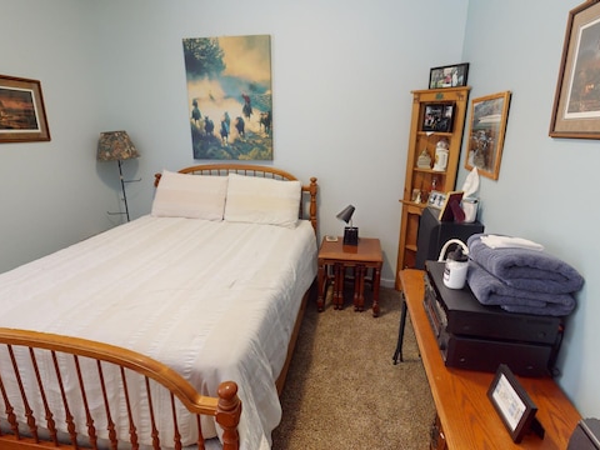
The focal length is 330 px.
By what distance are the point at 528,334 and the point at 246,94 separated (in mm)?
2669

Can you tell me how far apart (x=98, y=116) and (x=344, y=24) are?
2.40m

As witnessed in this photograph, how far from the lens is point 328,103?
2.81m

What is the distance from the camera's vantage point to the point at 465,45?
244 cm

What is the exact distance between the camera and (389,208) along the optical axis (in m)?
2.93

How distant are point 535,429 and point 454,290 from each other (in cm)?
44

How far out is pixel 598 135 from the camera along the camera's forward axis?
0.95 metres

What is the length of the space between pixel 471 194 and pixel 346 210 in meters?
0.91

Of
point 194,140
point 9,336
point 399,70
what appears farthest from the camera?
point 194,140

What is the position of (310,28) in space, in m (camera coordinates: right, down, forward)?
(0.09, -1.60, 2.68)

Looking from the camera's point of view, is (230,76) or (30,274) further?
(230,76)

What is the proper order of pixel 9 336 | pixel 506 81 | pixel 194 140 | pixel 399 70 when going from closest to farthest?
pixel 9 336 → pixel 506 81 → pixel 399 70 → pixel 194 140

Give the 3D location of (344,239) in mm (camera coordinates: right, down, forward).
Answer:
(377, 123, 2798)

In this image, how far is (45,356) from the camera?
1.18 meters

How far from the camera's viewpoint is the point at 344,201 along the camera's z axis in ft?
9.88

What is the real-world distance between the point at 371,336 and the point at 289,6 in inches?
104

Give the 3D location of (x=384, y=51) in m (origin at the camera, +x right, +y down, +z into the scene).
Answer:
(0.67, -1.37, 2.63)

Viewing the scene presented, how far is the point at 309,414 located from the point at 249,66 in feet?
8.65

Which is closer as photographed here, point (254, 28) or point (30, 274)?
point (30, 274)

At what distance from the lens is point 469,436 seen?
2.76 feet

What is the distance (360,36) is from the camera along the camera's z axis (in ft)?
8.63

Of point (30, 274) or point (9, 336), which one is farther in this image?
point (30, 274)

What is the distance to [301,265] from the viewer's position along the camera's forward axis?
2.23 meters
